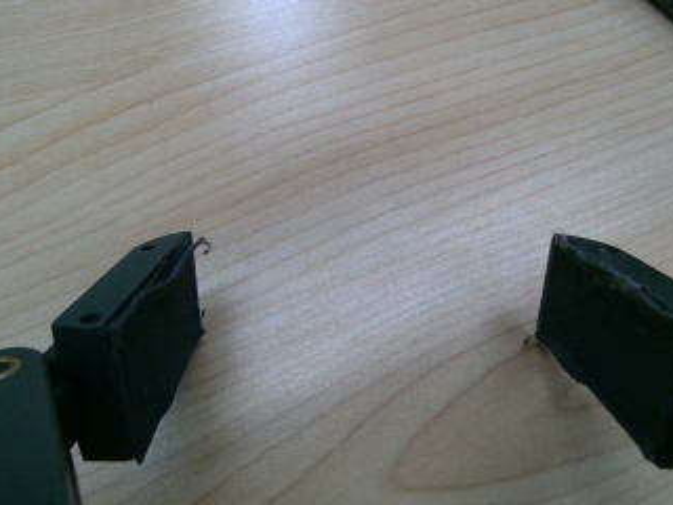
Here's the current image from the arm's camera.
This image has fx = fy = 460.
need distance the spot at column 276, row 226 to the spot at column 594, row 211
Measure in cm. Roughly 8.4 centimeters
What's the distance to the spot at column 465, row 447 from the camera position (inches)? Roughly 3.7 inches
